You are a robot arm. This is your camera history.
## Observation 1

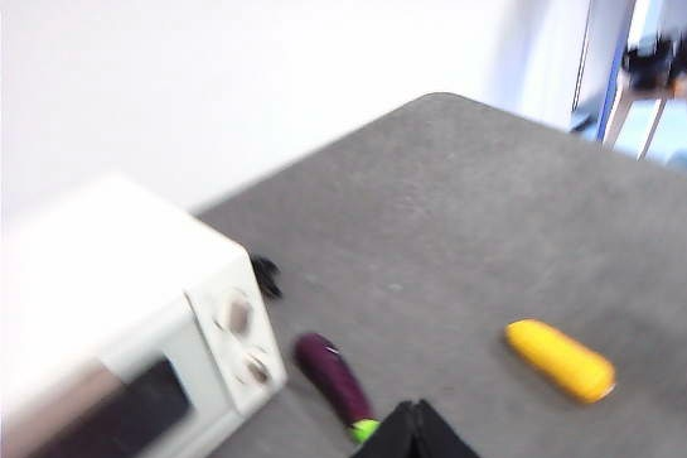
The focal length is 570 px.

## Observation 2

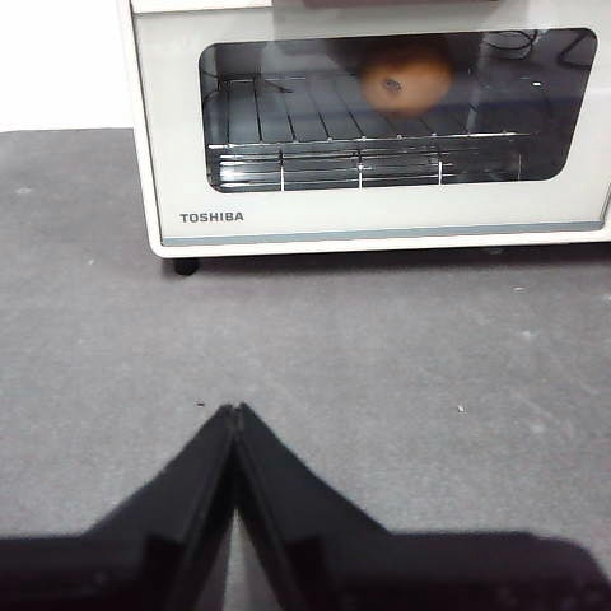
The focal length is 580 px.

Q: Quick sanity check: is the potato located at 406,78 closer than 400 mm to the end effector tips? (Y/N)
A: Y
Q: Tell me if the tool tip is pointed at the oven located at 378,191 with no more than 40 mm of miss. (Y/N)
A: N
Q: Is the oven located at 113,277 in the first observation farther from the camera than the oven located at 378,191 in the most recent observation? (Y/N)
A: Y
